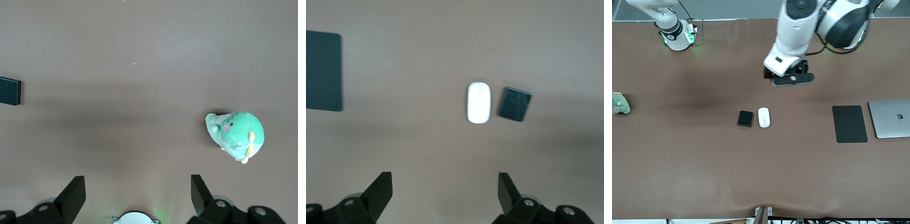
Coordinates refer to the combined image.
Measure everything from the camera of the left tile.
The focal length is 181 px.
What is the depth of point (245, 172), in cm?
65.9
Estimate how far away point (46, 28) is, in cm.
54.0
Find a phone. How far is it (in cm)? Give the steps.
Location: (9, 91)
Edge pixels: (10, 78), (10, 104)
Apparent size = 104 − 78 = 26 px
True size ≈ 8.5 cm
Depth = focal length × true size ÷ apparent size = 181 × 8.5 ÷ 26 = 59.2 cm
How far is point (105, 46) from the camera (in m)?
0.551
